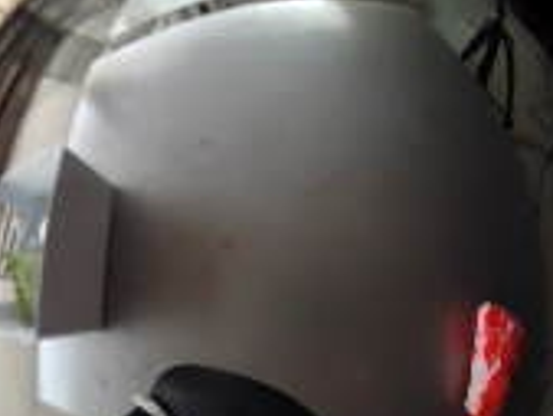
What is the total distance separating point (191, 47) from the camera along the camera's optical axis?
596mm

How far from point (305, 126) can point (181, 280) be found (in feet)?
1.119

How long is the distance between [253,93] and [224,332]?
1.445 ft

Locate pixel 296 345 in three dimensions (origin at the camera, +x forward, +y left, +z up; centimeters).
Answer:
(35.2, -4.2, -19.0)

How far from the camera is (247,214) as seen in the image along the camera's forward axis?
0.422 metres

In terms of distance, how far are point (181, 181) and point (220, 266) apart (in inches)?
6.97

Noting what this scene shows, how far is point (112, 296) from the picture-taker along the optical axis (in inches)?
14.87

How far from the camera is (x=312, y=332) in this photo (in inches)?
14.08

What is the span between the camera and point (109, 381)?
0.319 metres

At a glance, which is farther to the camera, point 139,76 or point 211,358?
point 139,76

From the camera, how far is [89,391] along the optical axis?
30.7 centimetres

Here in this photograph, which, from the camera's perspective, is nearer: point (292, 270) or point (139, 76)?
point (292, 270)

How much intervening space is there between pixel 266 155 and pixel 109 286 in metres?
0.375

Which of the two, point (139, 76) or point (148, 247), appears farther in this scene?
point (139, 76)

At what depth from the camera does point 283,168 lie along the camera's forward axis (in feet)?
1.463

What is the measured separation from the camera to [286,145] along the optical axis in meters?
0.460

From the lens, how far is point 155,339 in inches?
13.85

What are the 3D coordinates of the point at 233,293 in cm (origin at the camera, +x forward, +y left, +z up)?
(37.9, 5.9, -12.9)

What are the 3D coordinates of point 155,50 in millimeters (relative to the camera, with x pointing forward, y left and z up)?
(620, 281, 462)

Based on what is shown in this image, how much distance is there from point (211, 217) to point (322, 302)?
21.9 centimetres

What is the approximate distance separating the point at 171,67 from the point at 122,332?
0.627 metres
